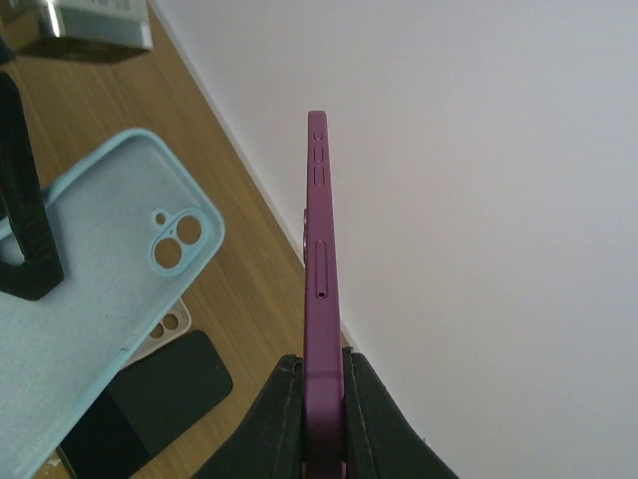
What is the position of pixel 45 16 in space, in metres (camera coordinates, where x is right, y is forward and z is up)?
(-0.096, 0.135, 0.079)

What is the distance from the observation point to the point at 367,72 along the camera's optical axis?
0.472m

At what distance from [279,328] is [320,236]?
387mm

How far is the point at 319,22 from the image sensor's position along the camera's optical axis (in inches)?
19.05

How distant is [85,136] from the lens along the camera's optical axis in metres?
0.395

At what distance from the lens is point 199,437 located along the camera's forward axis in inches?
13.67

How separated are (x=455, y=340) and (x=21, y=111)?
0.504m

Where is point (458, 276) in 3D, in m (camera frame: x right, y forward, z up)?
(0.172, 0.487, -0.045)

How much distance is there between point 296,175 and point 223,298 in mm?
218

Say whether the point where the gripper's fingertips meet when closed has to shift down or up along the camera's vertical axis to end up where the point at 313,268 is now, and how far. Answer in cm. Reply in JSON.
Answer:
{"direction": "up", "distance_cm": 2.6}

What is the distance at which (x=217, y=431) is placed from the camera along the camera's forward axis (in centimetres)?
36.2

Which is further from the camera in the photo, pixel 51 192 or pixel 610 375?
pixel 610 375

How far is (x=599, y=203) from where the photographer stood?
393mm

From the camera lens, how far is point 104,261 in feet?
0.585

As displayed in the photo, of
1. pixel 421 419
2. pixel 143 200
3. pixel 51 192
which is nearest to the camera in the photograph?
pixel 51 192

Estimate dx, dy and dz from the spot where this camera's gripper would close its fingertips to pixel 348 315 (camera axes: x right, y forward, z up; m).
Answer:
(0.041, 0.491, -0.079)

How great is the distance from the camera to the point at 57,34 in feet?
0.454

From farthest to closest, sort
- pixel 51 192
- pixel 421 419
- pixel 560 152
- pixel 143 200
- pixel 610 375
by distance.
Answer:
pixel 421 419 → pixel 610 375 → pixel 560 152 → pixel 143 200 → pixel 51 192

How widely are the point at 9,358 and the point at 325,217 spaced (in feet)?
0.465

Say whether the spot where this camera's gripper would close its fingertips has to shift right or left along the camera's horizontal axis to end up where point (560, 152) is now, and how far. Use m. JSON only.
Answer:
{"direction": "right", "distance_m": 0.246}

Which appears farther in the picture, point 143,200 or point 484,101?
point 484,101

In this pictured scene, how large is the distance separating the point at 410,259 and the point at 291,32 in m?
0.335

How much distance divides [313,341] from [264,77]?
1.741 ft

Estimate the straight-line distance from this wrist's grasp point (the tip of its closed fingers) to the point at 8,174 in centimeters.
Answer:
13.1

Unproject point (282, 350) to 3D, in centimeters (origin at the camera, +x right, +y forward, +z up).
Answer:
(-4.5, 46.6, -13.1)

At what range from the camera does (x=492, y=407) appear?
514mm

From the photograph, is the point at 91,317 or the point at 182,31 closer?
the point at 91,317
